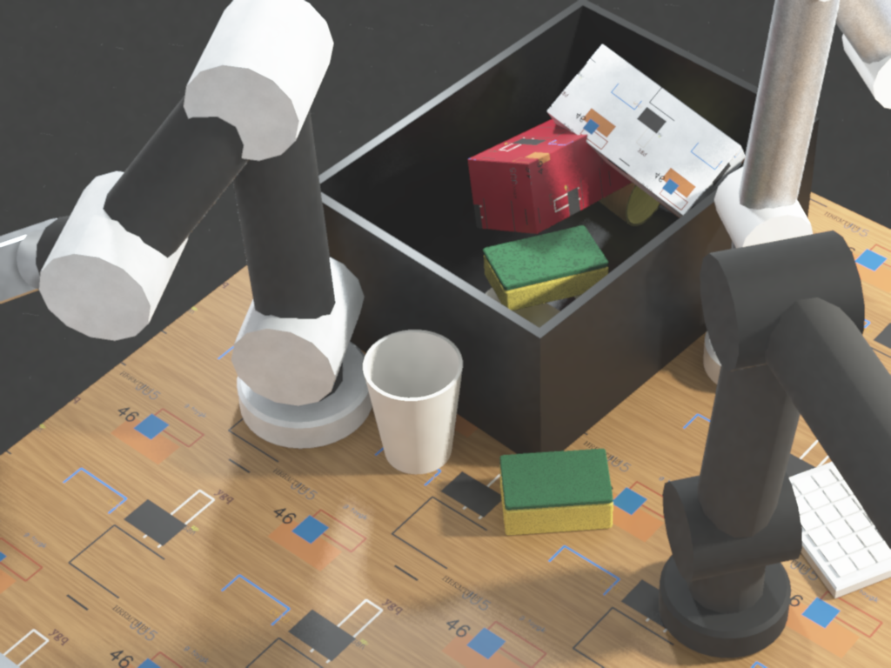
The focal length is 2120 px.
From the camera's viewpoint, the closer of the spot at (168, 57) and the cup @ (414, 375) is the cup @ (414, 375).
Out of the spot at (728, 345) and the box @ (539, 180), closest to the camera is the spot at (728, 345).
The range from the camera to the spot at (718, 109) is 2.11 meters.
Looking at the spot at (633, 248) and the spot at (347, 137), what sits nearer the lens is the spot at (633, 248).
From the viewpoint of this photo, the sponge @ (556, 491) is 1.87 meters away.
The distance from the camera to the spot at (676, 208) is 1.98 meters.
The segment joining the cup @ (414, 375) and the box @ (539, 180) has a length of 0.21 meters.
